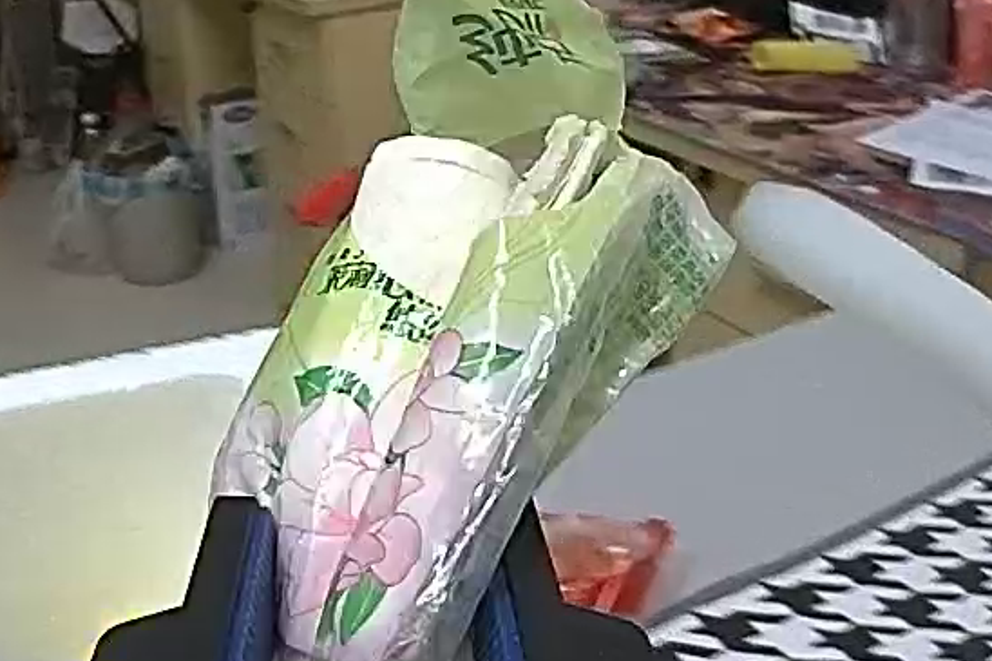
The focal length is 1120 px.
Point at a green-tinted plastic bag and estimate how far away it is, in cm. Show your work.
Position in the image: (504, 53)
Endpoints: (399, 21), (599, 14)
Size in the image = √((599 − 399)² + (21 − 14)²) = 200 px
Actual size ≈ 2.5 cm
Depth = focal length × actual size / size in the image = 1120 × 2.5 / 200 = 14.0 cm
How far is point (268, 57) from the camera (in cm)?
203.8
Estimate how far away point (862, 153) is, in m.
0.904
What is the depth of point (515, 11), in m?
0.130
